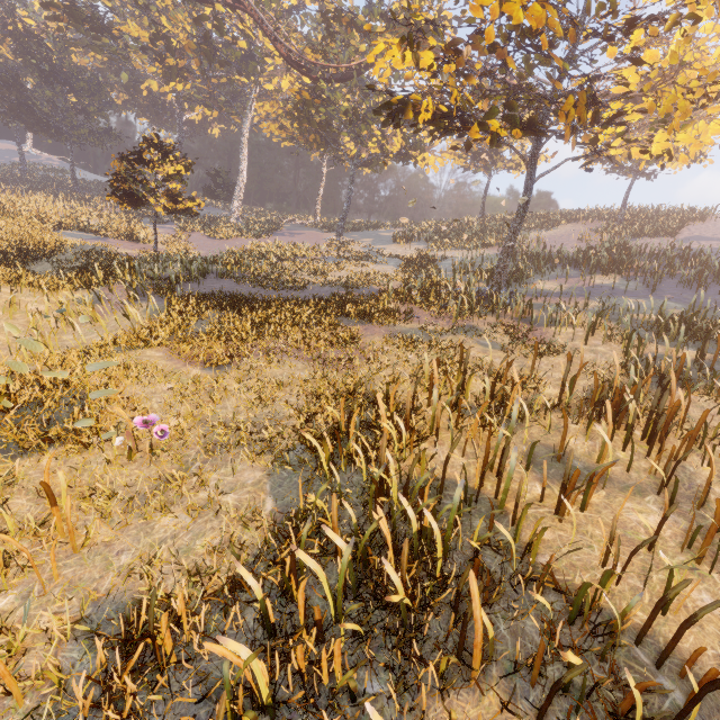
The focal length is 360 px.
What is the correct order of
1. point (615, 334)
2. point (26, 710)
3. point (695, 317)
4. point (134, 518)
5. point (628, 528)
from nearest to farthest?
1. point (26, 710)
2. point (628, 528)
3. point (134, 518)
4. point (615, 334)
5. point (695, 317)

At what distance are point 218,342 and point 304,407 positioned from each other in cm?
485

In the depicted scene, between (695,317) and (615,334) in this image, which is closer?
(615,334)

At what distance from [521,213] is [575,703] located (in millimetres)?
15092

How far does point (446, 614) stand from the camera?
399 centimetres

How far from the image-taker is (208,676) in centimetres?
331

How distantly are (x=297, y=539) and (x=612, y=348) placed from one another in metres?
11.2

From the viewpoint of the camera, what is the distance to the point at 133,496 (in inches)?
222

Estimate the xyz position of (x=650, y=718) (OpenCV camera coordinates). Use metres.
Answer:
(2.48, 3.05, 3.07)

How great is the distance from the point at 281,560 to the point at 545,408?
600 cm

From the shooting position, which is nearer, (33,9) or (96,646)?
(96,646)

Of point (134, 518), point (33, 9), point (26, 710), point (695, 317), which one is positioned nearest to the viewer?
point (26, 710)

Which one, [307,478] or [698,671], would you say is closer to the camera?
[698,671]

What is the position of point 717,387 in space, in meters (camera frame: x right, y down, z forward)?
(8.50, 0.66, 8.56)

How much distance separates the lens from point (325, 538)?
4797 millimetres

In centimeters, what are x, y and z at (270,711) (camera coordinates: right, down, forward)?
(-79, 310, 317)

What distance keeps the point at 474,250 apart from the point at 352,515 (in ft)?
93.7

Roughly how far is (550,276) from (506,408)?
15557 millimetres

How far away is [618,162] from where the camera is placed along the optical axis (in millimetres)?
28984

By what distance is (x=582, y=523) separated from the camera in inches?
203

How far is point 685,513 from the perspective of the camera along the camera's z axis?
5344 millimetres

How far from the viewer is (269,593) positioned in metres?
4.14

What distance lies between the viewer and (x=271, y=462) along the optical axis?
638cm
